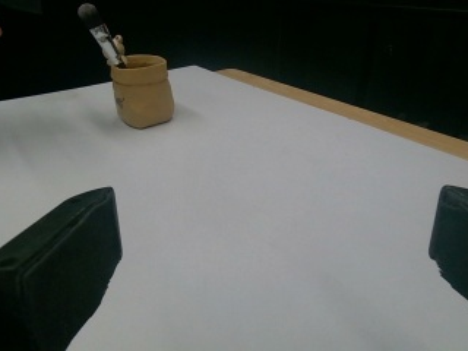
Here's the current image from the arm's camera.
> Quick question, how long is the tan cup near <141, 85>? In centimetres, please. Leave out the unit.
9.9
